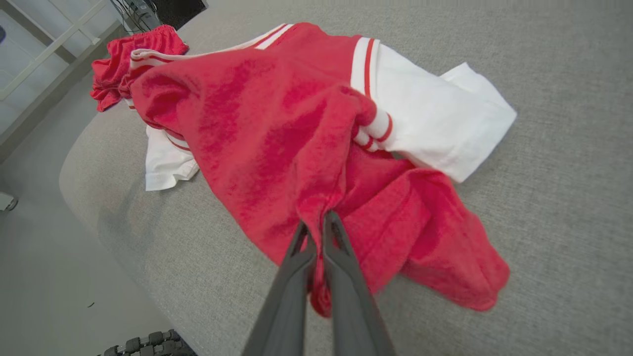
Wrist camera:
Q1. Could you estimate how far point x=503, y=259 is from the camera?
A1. 121 millimetres

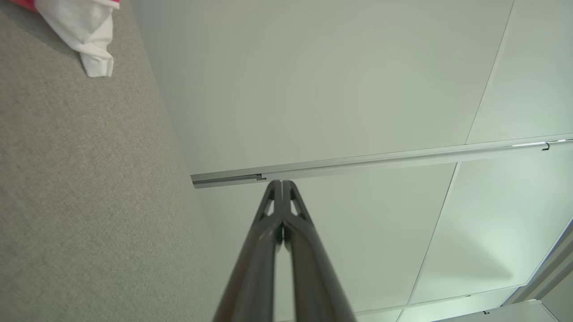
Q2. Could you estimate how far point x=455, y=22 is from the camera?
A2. 588 millimetres

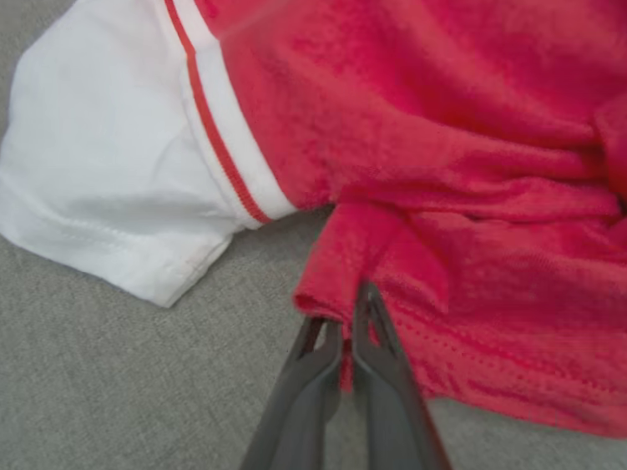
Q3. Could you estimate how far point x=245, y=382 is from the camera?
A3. 123 millimetres

